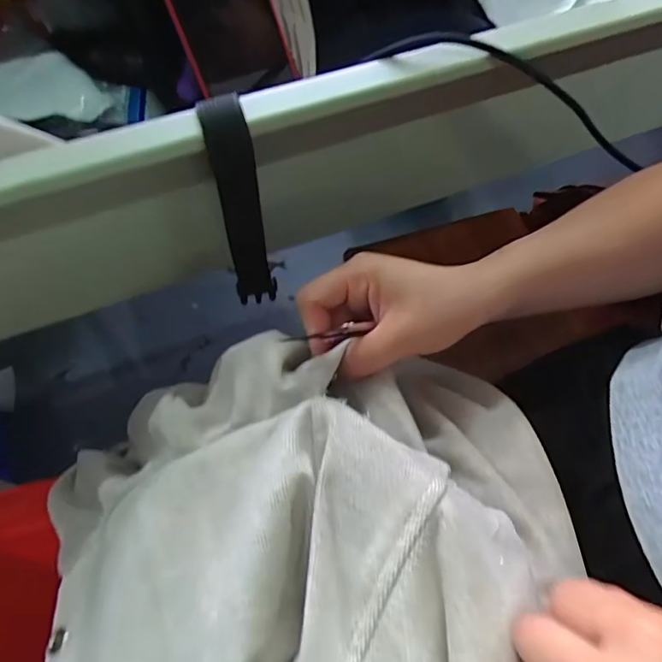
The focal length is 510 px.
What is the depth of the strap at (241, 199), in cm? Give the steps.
Edge pixels: (214, 97), (261, 302)
Physical size ≈ 14.2 cm
Size in the image = √((261 − 214)² + (302 − 97)²) = 210 px
Depth = focal length × physical size ÷ size in the image = 510 × 14.2 ÷ 210 = 34.5 cm
